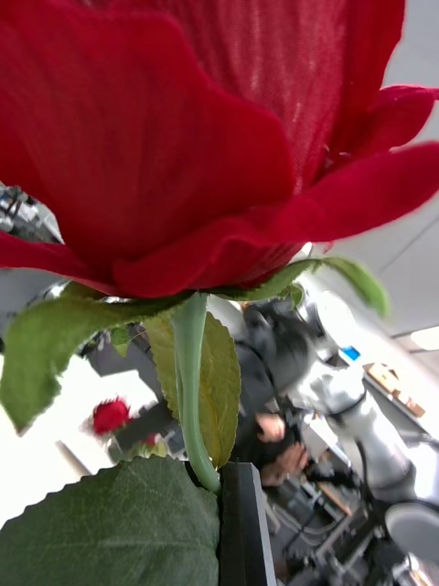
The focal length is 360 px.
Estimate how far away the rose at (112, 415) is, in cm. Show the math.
Actual span ≈ 7.3 cm
Opposite edges: (93, 422), (128, 410)
Span in pixels = sqrt((128 - 93)^2 + (422 - 410)^2) = 37 px
Distance = focal length * actual span / span in pixels = 360 * 7.3 / 37 = 71.0 cm
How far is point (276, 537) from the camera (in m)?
3.19
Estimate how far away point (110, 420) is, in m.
0.73
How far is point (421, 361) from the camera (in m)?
5.52
